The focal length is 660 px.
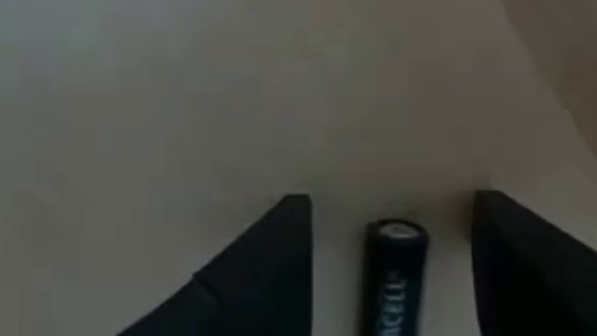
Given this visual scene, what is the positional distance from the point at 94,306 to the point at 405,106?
0.064 metres

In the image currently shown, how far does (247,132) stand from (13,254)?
0.046 metres

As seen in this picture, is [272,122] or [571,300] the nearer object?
[571,300]

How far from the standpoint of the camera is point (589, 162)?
10.9cm

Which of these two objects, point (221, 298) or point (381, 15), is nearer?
point (221, 298)

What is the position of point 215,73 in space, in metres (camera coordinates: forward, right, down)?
(0.105, -0.013, -0.015)

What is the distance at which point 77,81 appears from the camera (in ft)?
0.347

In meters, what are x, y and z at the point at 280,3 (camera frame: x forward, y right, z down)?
(0.101, -0.003, -0.026)

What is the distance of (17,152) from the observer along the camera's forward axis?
109 millimetres

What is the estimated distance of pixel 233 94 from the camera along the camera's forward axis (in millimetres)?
106

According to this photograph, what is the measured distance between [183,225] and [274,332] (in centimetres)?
4.5

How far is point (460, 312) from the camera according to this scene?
11.8 cm

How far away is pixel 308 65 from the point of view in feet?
0.342

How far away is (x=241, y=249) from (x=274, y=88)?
0.104 ft

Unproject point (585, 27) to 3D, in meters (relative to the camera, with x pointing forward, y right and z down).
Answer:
(0.102, 0.046, -0.022)

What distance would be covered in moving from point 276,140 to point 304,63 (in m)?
0.013

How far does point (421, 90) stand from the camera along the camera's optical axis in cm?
10.5

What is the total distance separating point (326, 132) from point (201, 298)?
43mm

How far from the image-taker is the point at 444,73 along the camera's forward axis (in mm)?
104

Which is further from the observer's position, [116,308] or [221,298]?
[116,308]

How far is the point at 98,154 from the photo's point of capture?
109 millimetres
